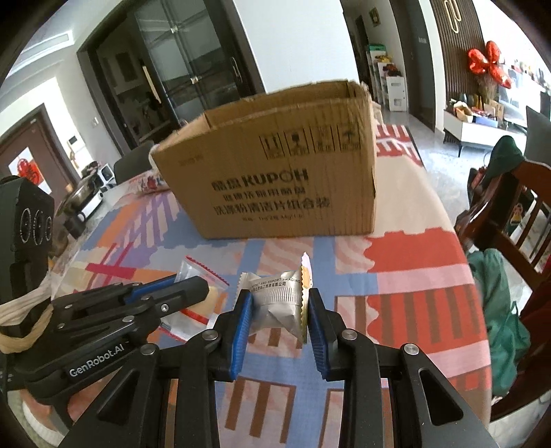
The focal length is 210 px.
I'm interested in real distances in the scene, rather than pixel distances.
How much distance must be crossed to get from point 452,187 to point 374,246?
162.0 cm

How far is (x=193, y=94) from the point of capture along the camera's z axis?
125.7cm

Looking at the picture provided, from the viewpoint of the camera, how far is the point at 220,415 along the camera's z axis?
13.3 cm

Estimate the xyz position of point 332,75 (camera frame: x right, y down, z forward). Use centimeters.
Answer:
(32.7, -98.7, 98.8)

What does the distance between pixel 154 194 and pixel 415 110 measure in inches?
137.54

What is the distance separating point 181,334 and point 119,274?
0.894 ft

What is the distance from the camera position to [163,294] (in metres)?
0.12

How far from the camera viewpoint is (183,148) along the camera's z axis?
7.25 inches

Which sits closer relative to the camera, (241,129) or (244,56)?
(241,129)

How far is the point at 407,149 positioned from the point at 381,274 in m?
0.32

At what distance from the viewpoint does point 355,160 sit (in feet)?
0.53

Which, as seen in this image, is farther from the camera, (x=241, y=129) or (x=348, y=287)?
(x=348, y=287)

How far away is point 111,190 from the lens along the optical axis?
886 mm

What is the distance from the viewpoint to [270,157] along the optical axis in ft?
0.58

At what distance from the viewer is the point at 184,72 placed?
3.663ft

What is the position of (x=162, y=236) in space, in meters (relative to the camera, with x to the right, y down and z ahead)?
(-0.214, -0.001, 0.350)

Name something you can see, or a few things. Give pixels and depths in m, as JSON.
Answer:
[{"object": "silver packet", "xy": [279, 303], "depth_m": 0.103}, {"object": "cardboard box", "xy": [272, 162], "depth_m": 0.181}]
